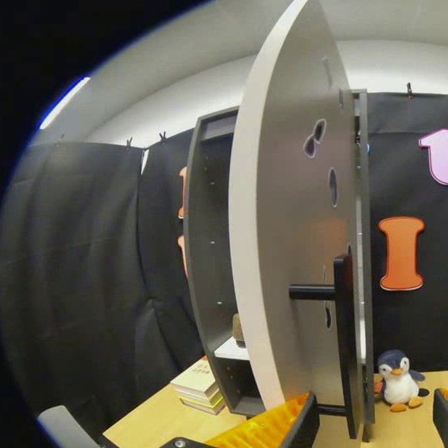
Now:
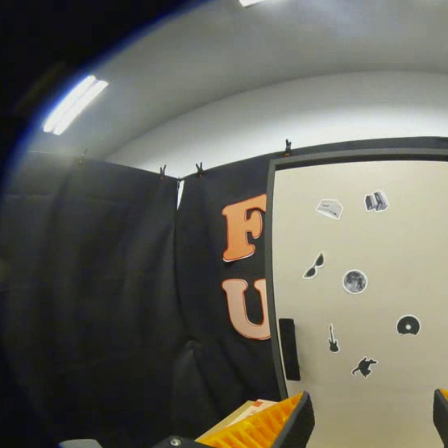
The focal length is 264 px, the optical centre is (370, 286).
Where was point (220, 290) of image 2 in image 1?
[176, 246]
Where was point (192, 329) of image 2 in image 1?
[151, 289]
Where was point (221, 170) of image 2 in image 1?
[182, 136]
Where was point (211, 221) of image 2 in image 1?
[171, 183]
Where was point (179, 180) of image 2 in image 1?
[144, 150]
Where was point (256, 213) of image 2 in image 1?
hidden
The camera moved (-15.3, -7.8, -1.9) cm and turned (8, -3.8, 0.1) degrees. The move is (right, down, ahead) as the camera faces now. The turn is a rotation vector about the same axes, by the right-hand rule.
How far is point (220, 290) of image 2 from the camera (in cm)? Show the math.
In image 1: (176, 246)
Lens distortion: too large to triangulate
Estimated depth ~ 102.9 cm
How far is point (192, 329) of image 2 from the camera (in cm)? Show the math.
In image 1: (151, 289)
Lens distortion: too large to triangulate
Estimated depth ~ 100.9 cm
